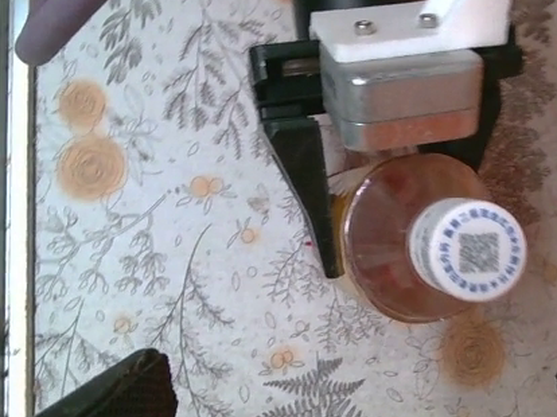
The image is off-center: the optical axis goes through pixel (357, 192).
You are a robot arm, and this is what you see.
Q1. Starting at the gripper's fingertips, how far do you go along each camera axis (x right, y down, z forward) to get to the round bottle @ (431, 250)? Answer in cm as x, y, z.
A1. [1.9, -1.5, 5.3]

